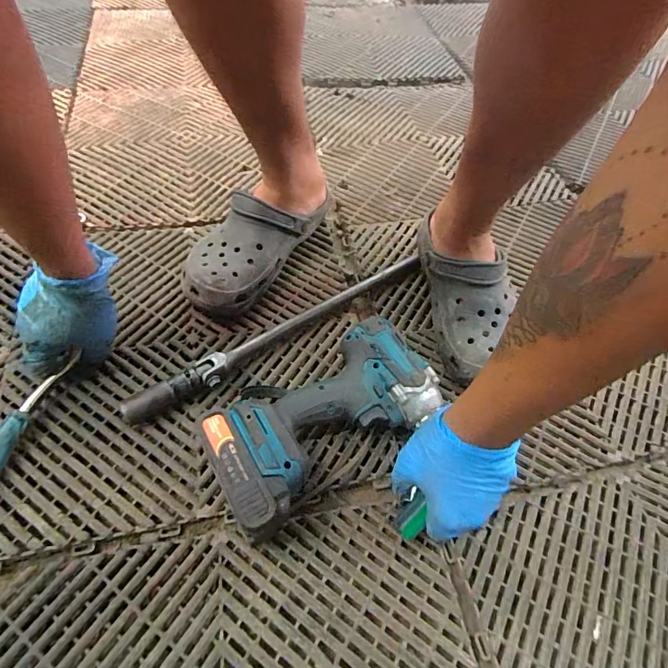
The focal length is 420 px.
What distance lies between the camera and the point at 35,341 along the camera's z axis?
0.393 metres

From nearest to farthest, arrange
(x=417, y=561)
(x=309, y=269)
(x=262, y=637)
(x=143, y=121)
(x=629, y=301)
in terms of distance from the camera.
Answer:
(x=629, y=301) < (x=262, y=637) < (x=417, y=561) < (x=309, y=269) < (x=143, y=121)

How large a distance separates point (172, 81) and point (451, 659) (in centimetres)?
102.3

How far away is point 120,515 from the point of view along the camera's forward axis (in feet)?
1.272

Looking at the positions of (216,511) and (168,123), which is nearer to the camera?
(216,511)

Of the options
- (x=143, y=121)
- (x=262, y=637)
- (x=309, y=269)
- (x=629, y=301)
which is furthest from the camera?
(x=143, y=121)

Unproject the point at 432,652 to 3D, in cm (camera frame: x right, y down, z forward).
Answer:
(8.0, 25.9, 33.9)

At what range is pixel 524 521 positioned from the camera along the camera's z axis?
40.4 cm

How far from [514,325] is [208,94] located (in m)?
0.831

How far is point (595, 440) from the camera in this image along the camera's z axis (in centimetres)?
46.1

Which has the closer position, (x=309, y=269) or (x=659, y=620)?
(x=659, y=620)

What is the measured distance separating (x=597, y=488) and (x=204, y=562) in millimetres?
392

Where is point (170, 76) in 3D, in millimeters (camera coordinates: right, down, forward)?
(-337, -531, 863)

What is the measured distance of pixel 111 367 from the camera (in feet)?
1.531

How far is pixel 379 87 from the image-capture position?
884 millimetres

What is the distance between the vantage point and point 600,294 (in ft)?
0.606

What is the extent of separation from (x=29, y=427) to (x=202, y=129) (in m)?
0.563

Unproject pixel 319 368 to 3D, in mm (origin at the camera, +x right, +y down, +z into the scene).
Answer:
(-17, 40, 485)

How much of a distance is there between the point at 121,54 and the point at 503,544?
3.660ft

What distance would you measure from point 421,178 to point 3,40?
58.6 centimetres

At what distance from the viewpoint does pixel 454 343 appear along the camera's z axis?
47.2cm

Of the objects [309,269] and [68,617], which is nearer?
[68,617]

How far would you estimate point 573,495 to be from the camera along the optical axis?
421mm
